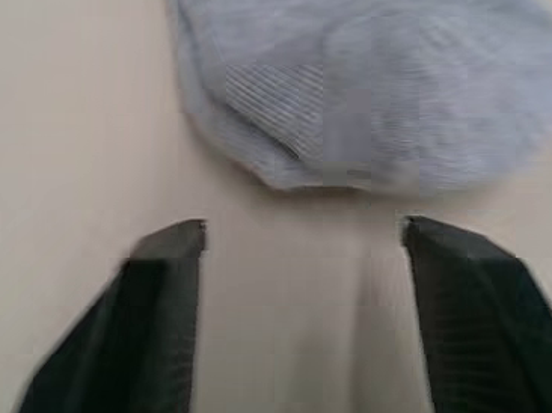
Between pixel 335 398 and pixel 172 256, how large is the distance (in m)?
0.052

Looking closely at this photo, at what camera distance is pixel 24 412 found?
0.206 ft

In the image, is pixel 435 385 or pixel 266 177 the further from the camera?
pixel 266 177

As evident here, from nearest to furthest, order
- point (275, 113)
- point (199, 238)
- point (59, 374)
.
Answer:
point (59, 374)
point (199, 238)
point (275, 113)

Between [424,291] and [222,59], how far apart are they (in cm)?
8.6

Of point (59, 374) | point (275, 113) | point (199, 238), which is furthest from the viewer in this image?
point (275, 113)

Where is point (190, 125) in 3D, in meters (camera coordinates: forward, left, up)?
(0.153, 0.022, 0.021)

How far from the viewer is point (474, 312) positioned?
2.85 inches

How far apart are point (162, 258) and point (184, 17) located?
0.380 feet

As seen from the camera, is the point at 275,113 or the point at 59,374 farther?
the point at 275,113

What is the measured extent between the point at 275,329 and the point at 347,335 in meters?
0.015

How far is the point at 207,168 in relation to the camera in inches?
5.70

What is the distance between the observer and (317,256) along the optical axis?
0.415 ft

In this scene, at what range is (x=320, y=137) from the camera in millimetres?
120

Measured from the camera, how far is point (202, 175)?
14.4cm

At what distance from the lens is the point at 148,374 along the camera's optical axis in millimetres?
63

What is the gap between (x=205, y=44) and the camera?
0.161m

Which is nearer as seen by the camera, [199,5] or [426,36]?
[426,36]

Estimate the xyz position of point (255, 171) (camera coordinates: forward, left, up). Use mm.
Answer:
(135, 5, 8)

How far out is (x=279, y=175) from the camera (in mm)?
130

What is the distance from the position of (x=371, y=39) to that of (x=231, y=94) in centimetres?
4.2

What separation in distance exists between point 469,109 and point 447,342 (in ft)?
0.144

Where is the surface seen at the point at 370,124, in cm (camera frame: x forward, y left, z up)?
(11.1, -1.8, 1.5)
